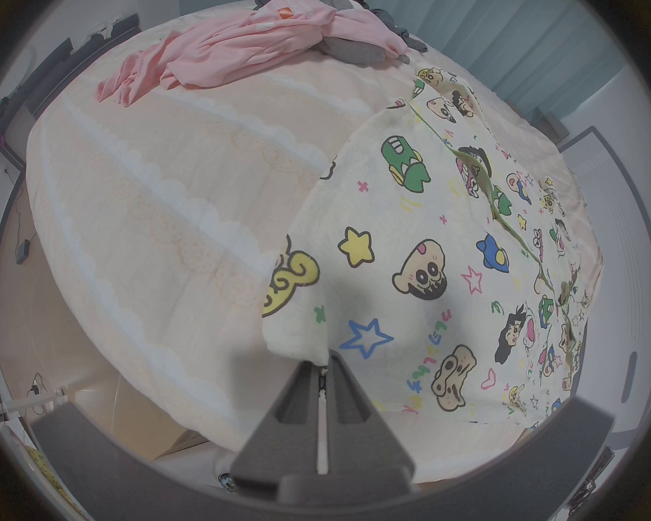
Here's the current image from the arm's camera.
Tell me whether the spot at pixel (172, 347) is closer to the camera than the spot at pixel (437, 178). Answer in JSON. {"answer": true}
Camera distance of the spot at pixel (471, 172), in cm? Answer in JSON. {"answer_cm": 14.2}
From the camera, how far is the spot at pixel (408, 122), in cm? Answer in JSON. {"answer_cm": 12.6}
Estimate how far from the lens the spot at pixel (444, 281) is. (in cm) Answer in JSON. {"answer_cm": 10.2}
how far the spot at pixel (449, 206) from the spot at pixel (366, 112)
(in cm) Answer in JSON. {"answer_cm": 11.0}
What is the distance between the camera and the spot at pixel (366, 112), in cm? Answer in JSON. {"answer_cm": 13.5}
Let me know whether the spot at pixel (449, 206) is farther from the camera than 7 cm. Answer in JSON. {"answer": true}
